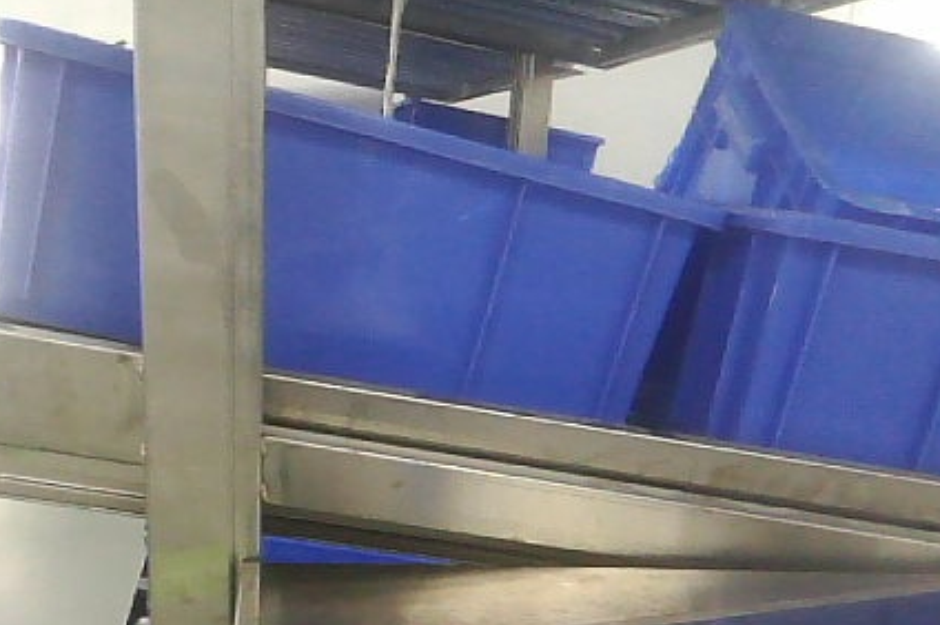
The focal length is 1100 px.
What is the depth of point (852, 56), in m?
0.905
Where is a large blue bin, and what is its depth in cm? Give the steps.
Position in the image: (843, 340)
Edges: (846, 457), (883, 229)
Size in pixels = √((883 - 846)² + (457 - 229)²) = 231 px
Actual size ≈ 14.1 cm
Depth = focal length × actual size / size in pixels = 1100 × 14.1 / 231 = 67.1 cm
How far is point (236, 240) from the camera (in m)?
0.558
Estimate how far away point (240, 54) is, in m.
0.539
